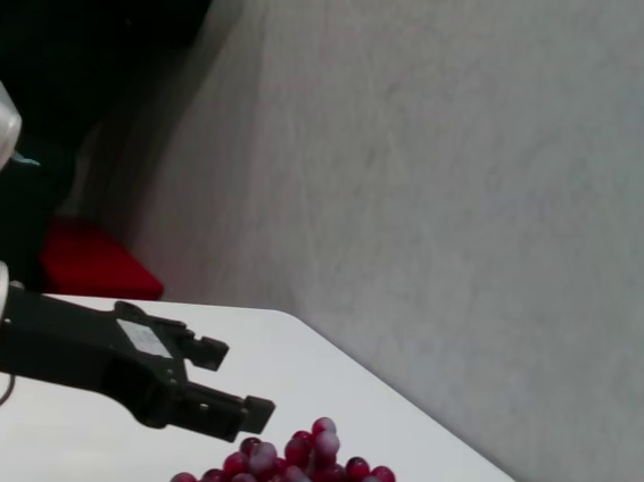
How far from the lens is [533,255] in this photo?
0.71 metres

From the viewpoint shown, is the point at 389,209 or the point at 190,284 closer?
the point at 389,209

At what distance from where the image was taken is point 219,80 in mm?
1244

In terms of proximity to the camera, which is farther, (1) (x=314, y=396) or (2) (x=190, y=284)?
(2) (x=190, y=284)

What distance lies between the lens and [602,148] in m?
0.67

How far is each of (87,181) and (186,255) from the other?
0.52m

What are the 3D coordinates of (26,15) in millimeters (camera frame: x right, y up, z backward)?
(-435, 333, -1045)

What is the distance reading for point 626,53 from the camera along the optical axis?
66.9cm

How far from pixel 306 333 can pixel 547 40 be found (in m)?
0.46

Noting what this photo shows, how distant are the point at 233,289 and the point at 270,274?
0.332 ft

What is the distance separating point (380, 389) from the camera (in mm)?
811

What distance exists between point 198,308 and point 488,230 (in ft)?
1.22

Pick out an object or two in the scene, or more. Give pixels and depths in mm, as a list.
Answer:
- grapes (266, 481): 455 mm

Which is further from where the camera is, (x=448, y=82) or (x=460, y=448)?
(x=448, y=82)

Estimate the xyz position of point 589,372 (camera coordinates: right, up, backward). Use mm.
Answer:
(254, -125, -650)

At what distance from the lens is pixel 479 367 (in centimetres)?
74.6

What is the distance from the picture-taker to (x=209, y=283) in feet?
3.91

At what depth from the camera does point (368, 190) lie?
0.92m
